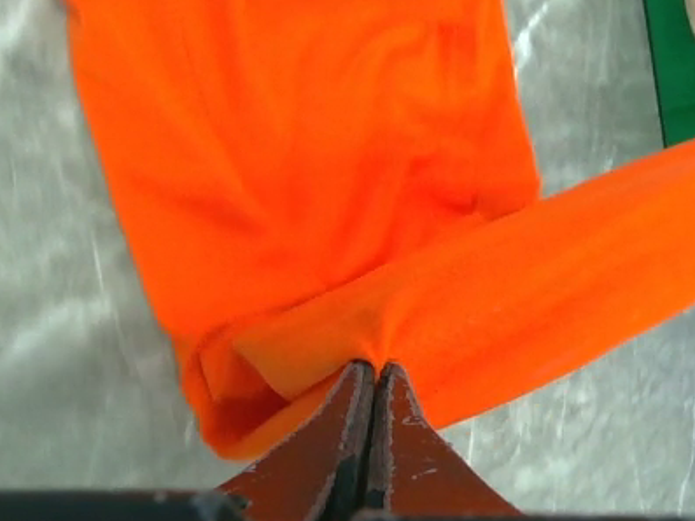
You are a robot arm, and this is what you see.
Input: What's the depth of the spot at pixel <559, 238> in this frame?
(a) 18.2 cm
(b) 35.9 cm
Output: (a) 18.2 cm
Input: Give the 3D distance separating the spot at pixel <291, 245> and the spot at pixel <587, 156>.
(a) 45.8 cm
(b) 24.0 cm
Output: (b) 24.0 cm
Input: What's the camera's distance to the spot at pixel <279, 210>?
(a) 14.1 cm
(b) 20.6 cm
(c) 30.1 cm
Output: (c) 30.1 cm
